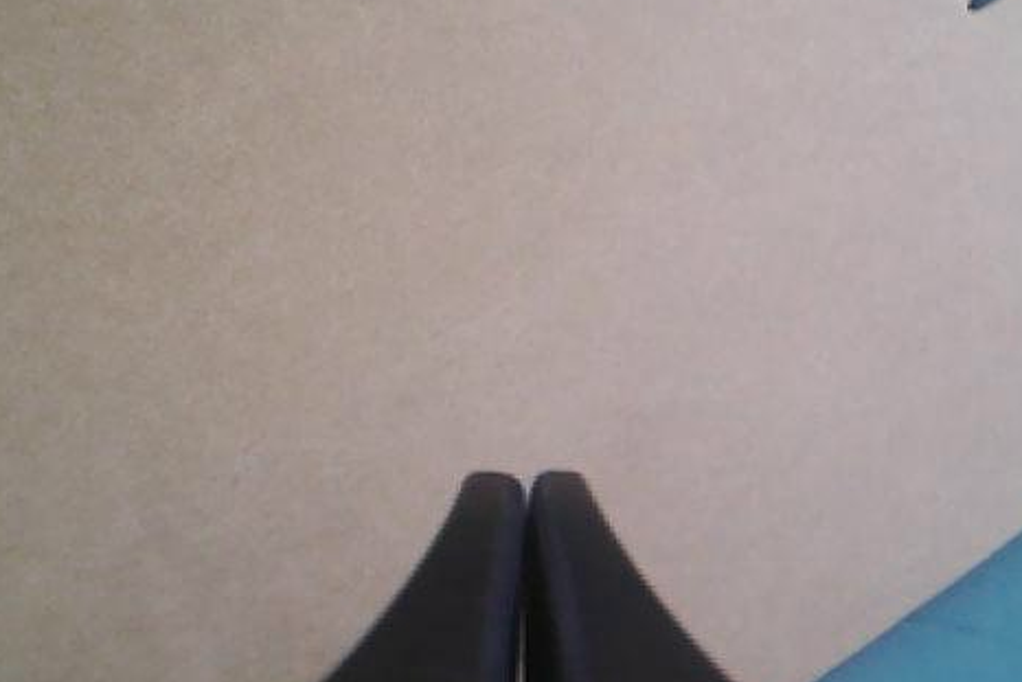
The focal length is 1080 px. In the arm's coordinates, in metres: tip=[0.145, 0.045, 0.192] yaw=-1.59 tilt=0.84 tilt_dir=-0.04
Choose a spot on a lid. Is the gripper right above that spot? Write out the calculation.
Lid: pixel (362, 183)
Where the gripper would land: (493, 677)
Error right in the picture ≈ -0.036 m
Error up in the picture ≈ 0.115 m
Picture right, in the arm's axes = (cos(yaw), sin(yaw)) = (cos(-1.59), sin(-1.59)) = (-0.019, -1.000)
Picture up, in the arm's axes = (-sin(yaw), cos(yaw)) = (1.000, -0.019)
Move = error right · picture right + error up · picture up = -0.036 · (-0.019, -1.000) + 0.115 · (1.000, -0.019) = (0.116, 0.034) m
Goal = tip + move = (0.145, 0.045) + (0.116, 0.034) = (0.261, 0.079) m
Length of the move = √(0.116² + 0.034²) = 0.121 m
Lined up (within 0.02 m)? 0.121 ≥ 0.02, so no
